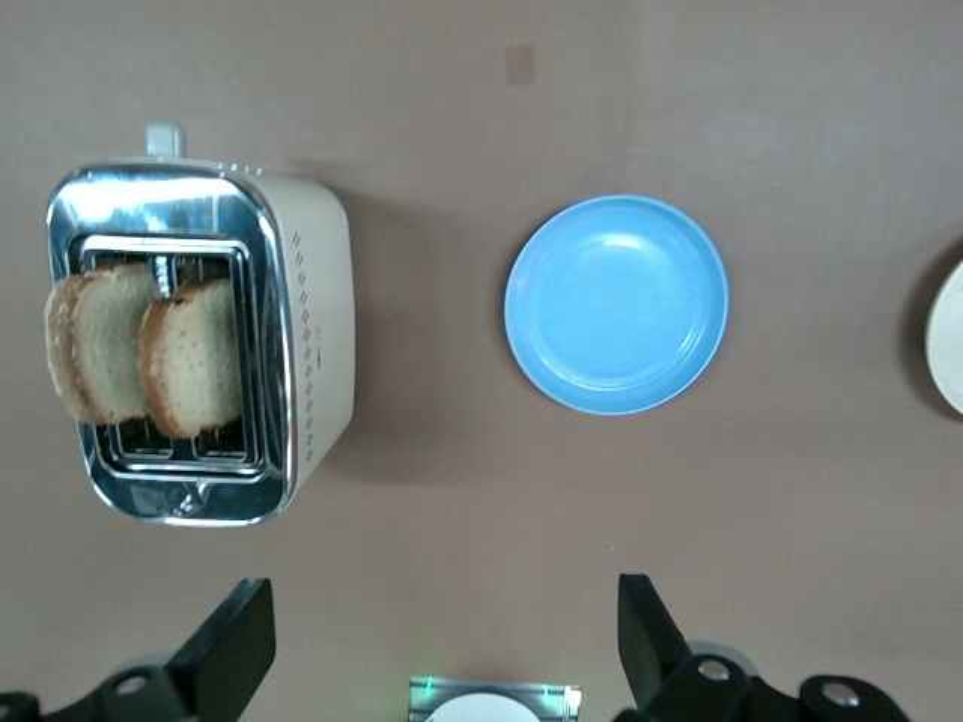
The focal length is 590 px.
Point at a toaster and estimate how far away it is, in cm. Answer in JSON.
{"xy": [196, 218], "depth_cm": 35.6}
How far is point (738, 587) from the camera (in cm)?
61.8
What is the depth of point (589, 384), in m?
0.55
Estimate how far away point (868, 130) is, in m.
0.50
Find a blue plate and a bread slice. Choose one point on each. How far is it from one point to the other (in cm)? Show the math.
Blue plate: pixel (617, 300), depth ~ 53.4 cm
Bread slice: pixel (188, 330), depth ~ 36.3 cm
Offset in the image plane ~ 30.9 cm
Depth offset = 53.4 - 36.3 = 17.1 cm
Straight-line distance = sqrt(offset in the image plane**2 + depth offset**2) = sqrt(30.9**2 + 17.1**2) = 35.3 cm
